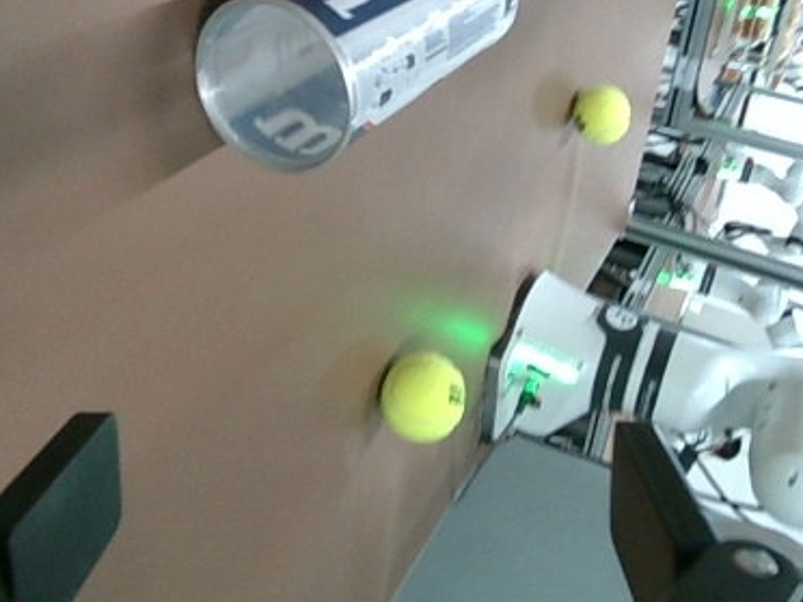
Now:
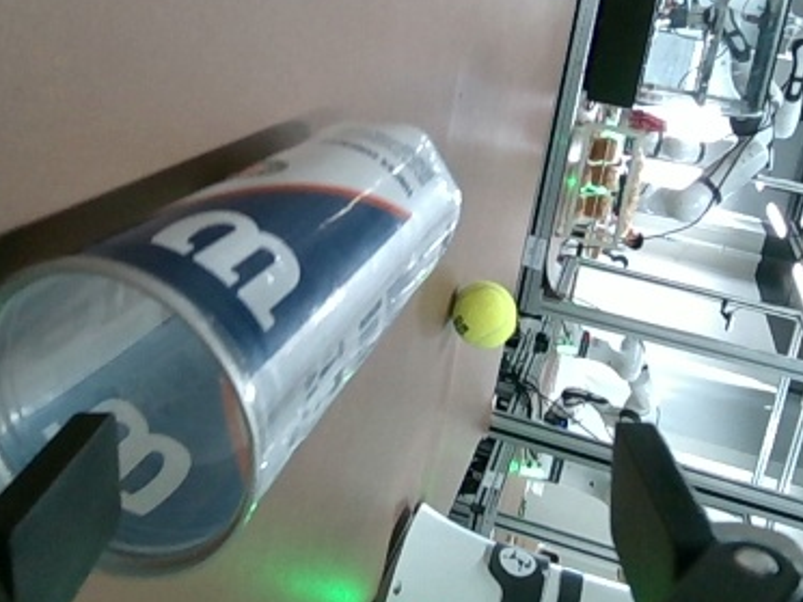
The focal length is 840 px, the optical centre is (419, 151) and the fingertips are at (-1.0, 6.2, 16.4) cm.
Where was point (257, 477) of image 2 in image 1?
[350, 127]
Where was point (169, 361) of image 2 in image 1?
[312, 77]
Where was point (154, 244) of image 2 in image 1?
out of view
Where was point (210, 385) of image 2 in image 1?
[333, 88]
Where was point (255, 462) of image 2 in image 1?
[350, 120]
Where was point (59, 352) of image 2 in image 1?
[248, 66]
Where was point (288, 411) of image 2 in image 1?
[372, 91]
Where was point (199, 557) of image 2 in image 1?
[311, 166]
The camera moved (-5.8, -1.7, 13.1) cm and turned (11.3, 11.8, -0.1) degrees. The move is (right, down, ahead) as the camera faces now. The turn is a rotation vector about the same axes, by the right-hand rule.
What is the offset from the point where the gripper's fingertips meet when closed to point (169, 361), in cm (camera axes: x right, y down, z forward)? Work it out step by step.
Match in image 1: (312, 77)
Lens distortion: small
Without the rotation = (312, 77) rotated by (-11.3, -11.8, 0.1) degrees = (128, 244)
Parallax in y = 244 - 361 = -117 px
Pixels from centre = 244 - 151 = 93 px
Depth = (focal length · move down - pixels from centre · move ahead) / parallax = (840 · (-1.7) - 93 · 13.1) / (-117) = (-1428 - 1218.3) / (-117) = -2646.3 / (-117) = 22.6 cm
Right of the camera = (x - centre x) · depth / focal length = (169 - 419) · 22.6 / 840 = -6.7 cm
Down from the camera = (y - centre y) · depth / focal length = (361 - 151) · 22.6 / 840 = 5.7 cm
Offset = (right, down, depth) - fingertips = (-6.7, 5.7, 22.6) - (-1.0, 6.2, 16.4) = (-5.7, -0.5, 6.2) cm
Between the fingers? no
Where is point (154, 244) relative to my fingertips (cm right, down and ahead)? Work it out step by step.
Match in image 1: out of view, so can't triangulate
Depth ≈ 20.4 cm
Right of the camera = (x - centre x) · depth / focal length = (154 - 419) · 20.4 / 840 = -6.4 cm
Down from the camera = (y - centre y) · depth / focal length = (244 - 151) · 20.4 / 840 = 2.3 cm
Offset = (right, down, depth) - fingertips = (-6.4, 2.3, 20.4) - (-1.0, 6.2, 16.4) = (-5.4, -3.9, 4.0) cm
Between the fingers? no
